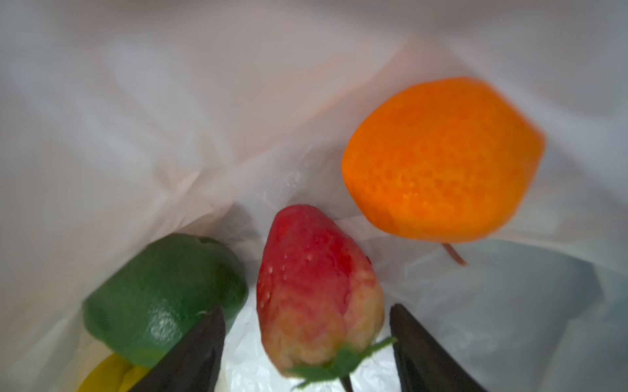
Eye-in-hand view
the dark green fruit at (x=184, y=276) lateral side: left
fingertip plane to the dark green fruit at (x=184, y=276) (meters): 0.02
